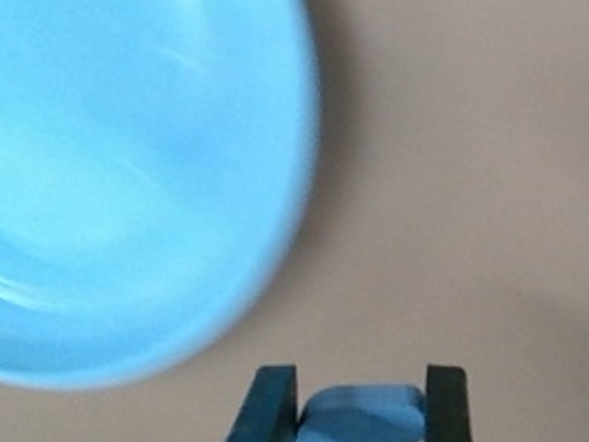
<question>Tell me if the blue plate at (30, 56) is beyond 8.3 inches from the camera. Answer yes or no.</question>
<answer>yes</answer>
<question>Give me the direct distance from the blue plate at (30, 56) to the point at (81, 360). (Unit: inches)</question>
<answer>roughly 4.0 inches</answer>
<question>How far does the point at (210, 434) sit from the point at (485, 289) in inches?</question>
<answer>roughly 4.5 inches</answer>
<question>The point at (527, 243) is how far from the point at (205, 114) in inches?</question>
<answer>roughly 4.3 inches</answer>
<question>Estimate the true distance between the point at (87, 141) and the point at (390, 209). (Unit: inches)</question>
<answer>roughly 4.0 inches</answer>
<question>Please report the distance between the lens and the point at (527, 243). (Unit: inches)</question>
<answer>roughly 10.3 inches</answer>
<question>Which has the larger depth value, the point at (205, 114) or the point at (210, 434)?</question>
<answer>the point at (210, 434)</answer>
